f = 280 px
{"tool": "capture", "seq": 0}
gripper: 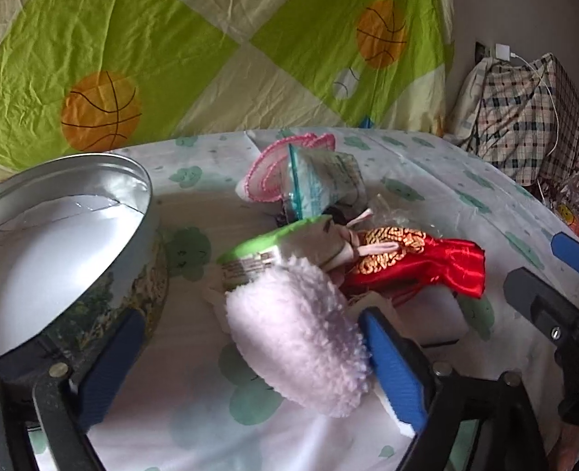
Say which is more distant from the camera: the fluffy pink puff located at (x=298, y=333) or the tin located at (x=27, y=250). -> The more distant is the tin.
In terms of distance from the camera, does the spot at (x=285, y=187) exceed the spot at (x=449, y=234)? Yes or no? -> No.
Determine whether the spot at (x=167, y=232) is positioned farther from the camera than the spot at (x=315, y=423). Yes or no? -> Yes.
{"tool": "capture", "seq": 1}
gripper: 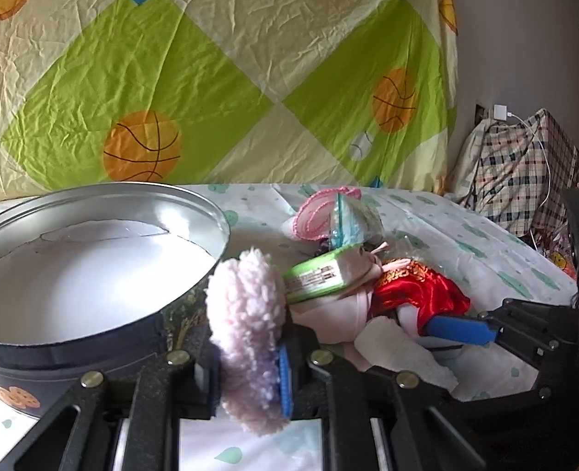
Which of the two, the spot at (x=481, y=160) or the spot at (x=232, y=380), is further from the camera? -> the spot at (x=481, y=160)
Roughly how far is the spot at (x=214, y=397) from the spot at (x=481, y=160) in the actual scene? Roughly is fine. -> I get 0.89 meters.
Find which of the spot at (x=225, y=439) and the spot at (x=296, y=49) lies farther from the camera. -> The more distant is the spot at (x=296, y=49).
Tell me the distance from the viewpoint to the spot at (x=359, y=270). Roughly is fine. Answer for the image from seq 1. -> Roughly 0.20 meters.
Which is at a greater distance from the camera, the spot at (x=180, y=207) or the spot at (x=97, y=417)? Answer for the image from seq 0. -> It would be the spot at (x=180, y=207).
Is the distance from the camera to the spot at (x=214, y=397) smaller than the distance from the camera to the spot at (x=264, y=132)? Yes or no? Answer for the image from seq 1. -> Yes.
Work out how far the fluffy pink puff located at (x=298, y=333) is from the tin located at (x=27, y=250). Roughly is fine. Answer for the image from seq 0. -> Estimated: 0.28 meters.
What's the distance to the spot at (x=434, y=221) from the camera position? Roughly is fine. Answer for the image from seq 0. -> About 0.28 meters from the camera.
